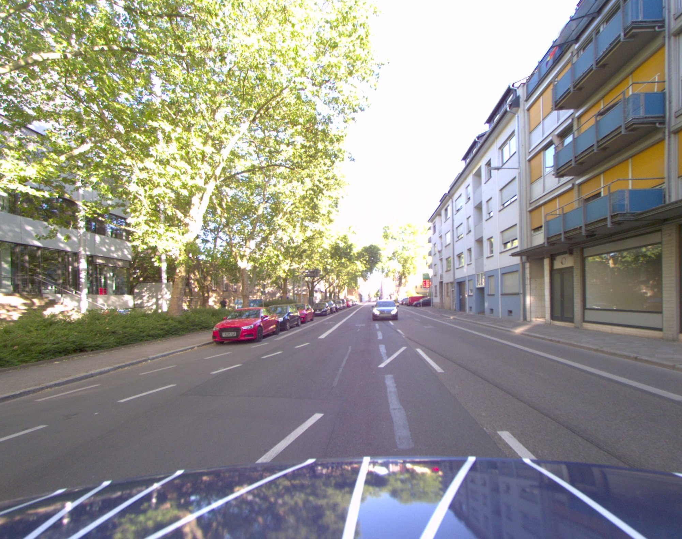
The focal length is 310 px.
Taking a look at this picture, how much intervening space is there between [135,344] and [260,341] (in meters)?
4.36

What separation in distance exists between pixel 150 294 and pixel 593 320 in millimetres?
42595

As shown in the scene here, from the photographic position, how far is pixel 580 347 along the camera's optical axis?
8.75 metres

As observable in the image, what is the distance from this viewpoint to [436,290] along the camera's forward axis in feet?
136

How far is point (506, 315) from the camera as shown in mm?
18941

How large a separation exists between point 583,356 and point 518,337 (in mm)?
4543

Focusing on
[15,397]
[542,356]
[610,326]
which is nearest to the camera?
[15,397]

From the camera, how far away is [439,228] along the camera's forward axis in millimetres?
39674

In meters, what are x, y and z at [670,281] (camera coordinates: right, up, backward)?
(9.60, -0.33, -8.20)

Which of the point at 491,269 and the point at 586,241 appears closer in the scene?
the point at 586,241

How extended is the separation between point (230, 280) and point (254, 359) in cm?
4211

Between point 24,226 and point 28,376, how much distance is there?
18831mm

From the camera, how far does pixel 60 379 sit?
765cm

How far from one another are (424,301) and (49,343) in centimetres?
4912

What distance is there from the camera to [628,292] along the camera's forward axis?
11.7 metres

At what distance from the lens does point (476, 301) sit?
25.0m

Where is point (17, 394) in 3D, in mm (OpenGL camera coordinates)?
(-6375, -2520, -6554)

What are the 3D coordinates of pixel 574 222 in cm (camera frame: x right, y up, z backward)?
(832, 165, -1052)

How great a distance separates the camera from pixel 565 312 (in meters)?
13.0

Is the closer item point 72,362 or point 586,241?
point 72,362

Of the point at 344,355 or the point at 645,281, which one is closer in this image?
the point at 344,355

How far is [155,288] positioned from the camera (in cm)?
3897

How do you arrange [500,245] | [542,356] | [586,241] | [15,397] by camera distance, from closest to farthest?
[15,397], [542,356], [586,241], [500,245]
